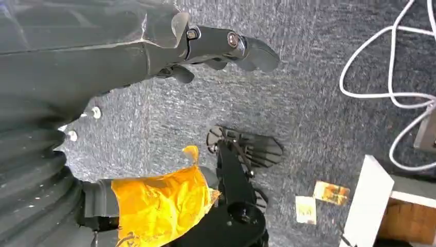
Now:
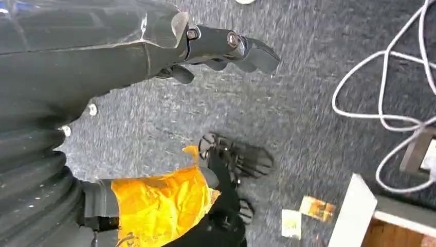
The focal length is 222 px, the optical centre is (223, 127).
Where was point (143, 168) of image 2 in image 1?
[152, 166]
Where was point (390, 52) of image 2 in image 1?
[398, 27]
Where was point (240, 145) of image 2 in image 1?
[248, 136]
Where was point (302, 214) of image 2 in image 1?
[316, 199]
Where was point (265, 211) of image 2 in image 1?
[278, 200]
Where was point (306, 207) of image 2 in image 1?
[320, 192]
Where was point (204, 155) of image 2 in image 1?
[213, 148]
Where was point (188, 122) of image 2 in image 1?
[194, 116]
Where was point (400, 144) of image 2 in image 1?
[413, 121]
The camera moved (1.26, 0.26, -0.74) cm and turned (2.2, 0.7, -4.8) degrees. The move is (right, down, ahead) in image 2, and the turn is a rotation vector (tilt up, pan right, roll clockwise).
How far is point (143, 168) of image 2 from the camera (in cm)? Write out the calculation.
Match in image 1: (152, 166)
Lens distortion: small
Corrected for the turn = (152, 166) rotated by (-2.2, -0.7, 4.8) degrees = (145, 169)
Shift in x = 145 - 143 = 2 px, too small to triangulate
Estimated depth ≈ 86.9 cm
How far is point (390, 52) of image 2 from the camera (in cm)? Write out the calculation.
Match in image 1: (398, 27)
Lens distortion: small
Corrected for the turn = (398, 27) rotated by (-2.2, -0.7, 4.8) degrees = (398, 52)
Shift in x = 398 - 390 = 8 px, too small to triangulate
Estimated depth ≈ 51.4 cm
